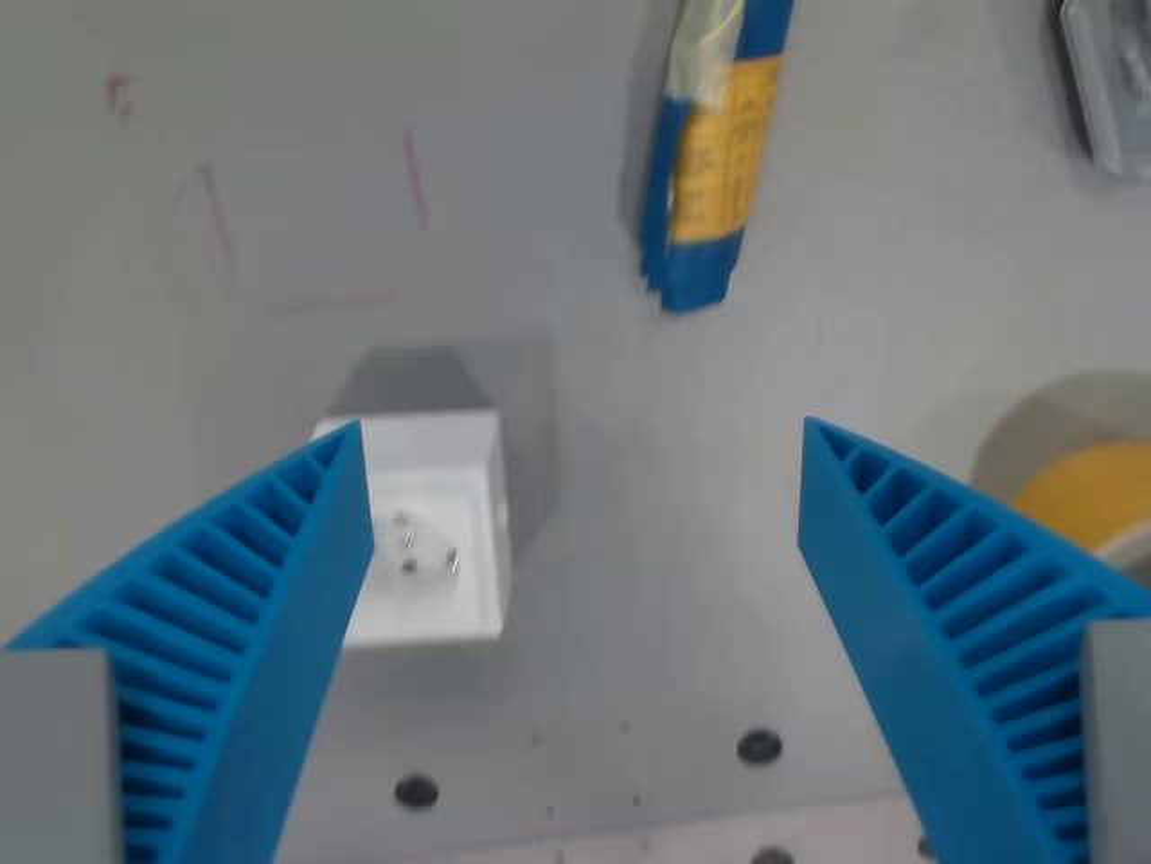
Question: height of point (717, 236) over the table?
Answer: 3.1 centimeters

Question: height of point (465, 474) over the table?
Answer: 4.8 centimeters

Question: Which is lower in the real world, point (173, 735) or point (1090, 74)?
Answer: Point (1090, 74)

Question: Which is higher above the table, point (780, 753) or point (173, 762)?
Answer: Point (173, 762)

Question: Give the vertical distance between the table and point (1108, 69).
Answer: 2.0 centimeters

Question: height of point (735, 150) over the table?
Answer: 2.8 centimeters

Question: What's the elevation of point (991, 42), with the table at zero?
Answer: 0.0 centimeters

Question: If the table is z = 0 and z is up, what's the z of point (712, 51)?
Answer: 3.7 centimeters

